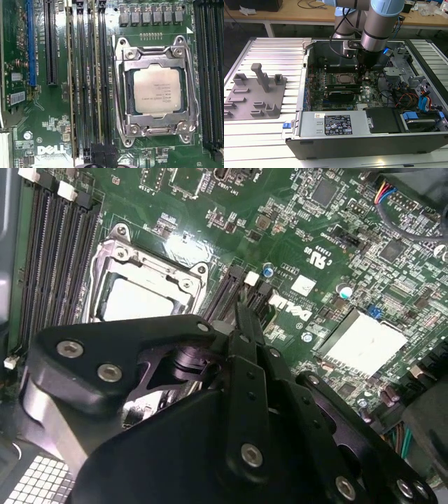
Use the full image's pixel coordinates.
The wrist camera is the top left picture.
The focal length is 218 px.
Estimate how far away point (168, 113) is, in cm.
19.9
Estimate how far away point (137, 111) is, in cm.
19.8
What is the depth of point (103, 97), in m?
0.203
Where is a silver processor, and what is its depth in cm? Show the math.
Position in the image: (156, 89)
Opposite edges: (156, 64), (158, 116)
Apparent size = sqrt((158 - 156)^2 + (116 - 64)^2) = 52 px
True size ≈ 4.7 cm
Depth = focal length * true size / apparent size = 218 * 4.7 / 52 = 19.7 cm
